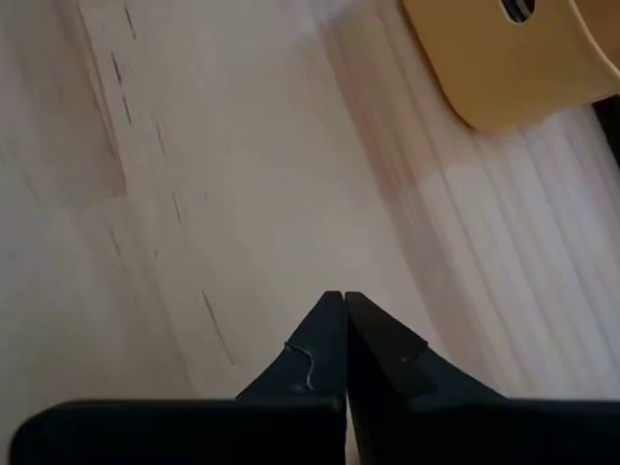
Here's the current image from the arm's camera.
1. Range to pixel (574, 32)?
184mm
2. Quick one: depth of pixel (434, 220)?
216mm
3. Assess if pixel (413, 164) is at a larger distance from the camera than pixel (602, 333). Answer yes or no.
no
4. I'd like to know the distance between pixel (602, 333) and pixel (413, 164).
177mm
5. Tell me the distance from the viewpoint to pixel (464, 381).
62mm
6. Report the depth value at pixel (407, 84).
232mm
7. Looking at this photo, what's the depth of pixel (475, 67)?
224mm
